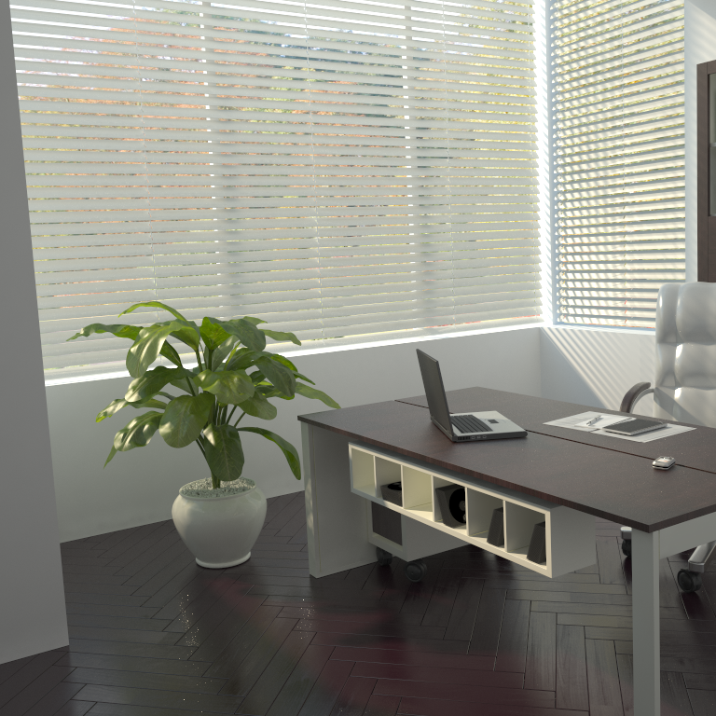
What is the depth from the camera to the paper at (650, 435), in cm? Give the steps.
Edge pixels: (600, 434), (695, 428)
Real size across the line of sight ~ 33.5 cm
Apparent size = sqrt((695 - 600)**2 + (434 - 428)**2) = 95 px
Focal length ~ 830 px
Depth = focal length * real size / apparent size = 830 * 33.5 / 95 = 292.7 cm
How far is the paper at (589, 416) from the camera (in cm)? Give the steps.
Edge pixels: (544, 423), (629, 415)
Real size across the line of sight ~ 32.2 cm
Apparent size = sqrt((629 - 544)**2 + (423 - 415)**2) = 85 px
Depth = focal length * real size / apparent size = 830 * 32.2 / 85 = 314.4 cm
